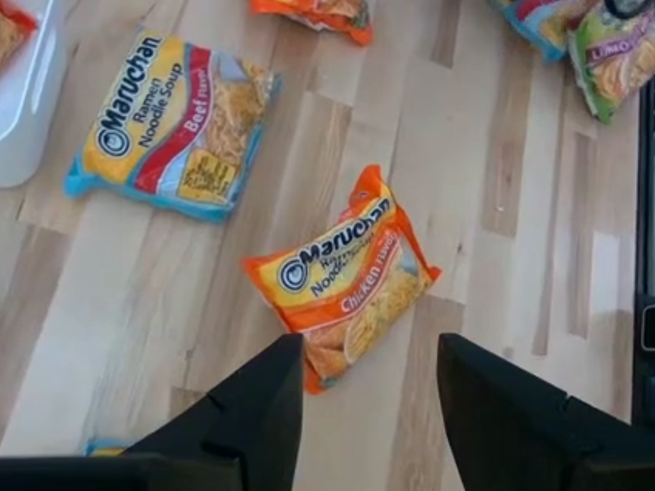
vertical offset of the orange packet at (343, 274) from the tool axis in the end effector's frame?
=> The gripper should go 6.3 centimeters down.
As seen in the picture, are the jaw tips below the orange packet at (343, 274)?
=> Yes.
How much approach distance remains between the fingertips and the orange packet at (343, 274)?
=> I'd say 22.4 centimeters.
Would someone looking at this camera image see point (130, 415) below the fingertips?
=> Yes.
